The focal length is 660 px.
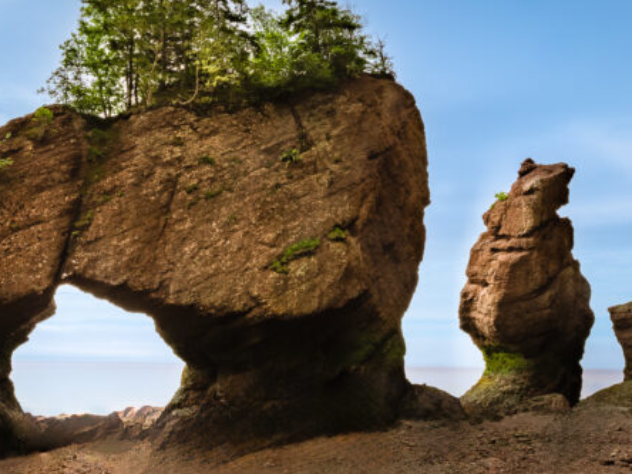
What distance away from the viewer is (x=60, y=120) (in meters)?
17.5

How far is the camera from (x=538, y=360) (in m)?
21.9

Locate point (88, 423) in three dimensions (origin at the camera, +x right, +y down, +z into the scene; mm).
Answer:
(-7841, 6269, 22641)

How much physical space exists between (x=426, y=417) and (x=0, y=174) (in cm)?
1255

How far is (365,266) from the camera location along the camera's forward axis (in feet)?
54.8

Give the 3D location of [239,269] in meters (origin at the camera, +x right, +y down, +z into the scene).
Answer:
(-1.90, 0.72, 15.89)

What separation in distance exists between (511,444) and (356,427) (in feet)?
11.0

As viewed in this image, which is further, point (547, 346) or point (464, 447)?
point (547, 346)

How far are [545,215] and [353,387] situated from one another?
29.5 feet

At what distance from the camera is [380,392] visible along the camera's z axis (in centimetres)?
1717

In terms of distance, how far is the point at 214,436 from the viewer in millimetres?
15905

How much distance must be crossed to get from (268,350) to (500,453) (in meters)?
5.35

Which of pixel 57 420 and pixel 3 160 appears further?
pixel 57 420

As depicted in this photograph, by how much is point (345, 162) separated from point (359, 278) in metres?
3.25

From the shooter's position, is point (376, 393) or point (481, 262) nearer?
point (376, 393)

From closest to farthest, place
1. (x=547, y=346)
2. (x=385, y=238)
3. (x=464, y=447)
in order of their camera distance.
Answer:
(x=464, y=447) → (x=385, y=238) → (x=547, y=346)

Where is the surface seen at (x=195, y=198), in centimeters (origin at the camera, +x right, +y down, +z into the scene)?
(-318, -103, 1687)

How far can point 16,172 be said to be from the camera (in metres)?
16.6

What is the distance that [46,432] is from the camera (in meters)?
18.8

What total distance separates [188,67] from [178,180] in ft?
12.7

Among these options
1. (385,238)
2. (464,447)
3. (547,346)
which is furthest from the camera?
(547,346)

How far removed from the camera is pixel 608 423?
1733 centimetres

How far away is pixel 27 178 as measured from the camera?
54.2ft
